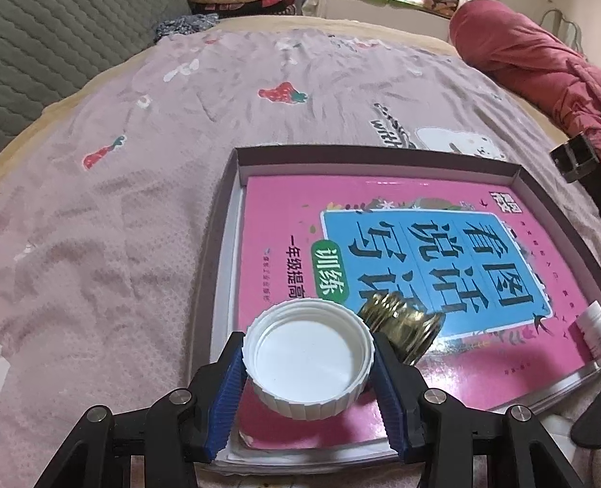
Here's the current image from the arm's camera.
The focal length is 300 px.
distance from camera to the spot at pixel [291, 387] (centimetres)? 9.8 centimetres or so.
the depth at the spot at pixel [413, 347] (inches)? The depth is 4.5 inches.
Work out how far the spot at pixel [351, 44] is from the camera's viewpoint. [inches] Roughly 26.9 inches from the viewpoint.
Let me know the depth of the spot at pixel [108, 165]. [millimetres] It's 253 millimetres away.
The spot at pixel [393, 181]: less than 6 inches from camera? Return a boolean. false
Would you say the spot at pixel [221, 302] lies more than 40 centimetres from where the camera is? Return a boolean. false
